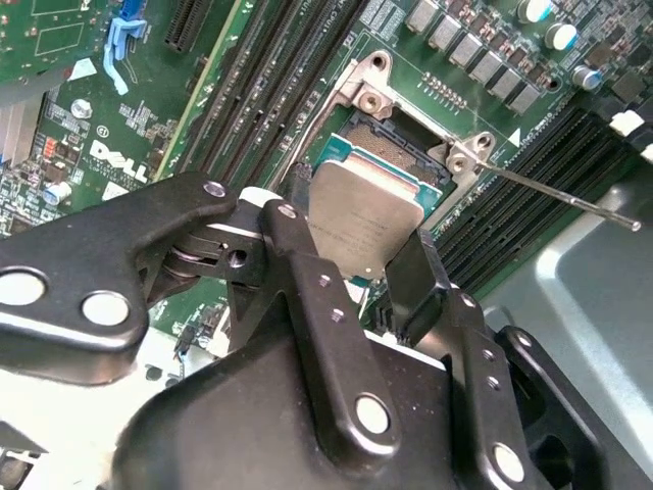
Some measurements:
Prompt: Depth-wise, which is further back, the cpu at x=367, y=204 or the surface at x=281, y=229?
Response: The cpu at x=367, y=204

Prompt: Work out how far the cpu at x=367, y=204 is from the surface at x=309, y=423. Answer in centimetres.
Response: 9.6 centimeters

Prompt: What's the range from the camera to the surface at x=96, y=221? Answer in centimetres.
Response: 7.4 centimeters

